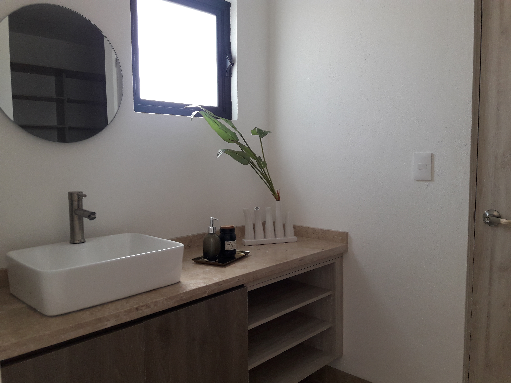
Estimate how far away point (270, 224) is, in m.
2.113
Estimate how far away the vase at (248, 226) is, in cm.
210.4
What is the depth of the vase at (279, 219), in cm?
215.2
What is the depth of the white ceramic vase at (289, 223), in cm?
217.2
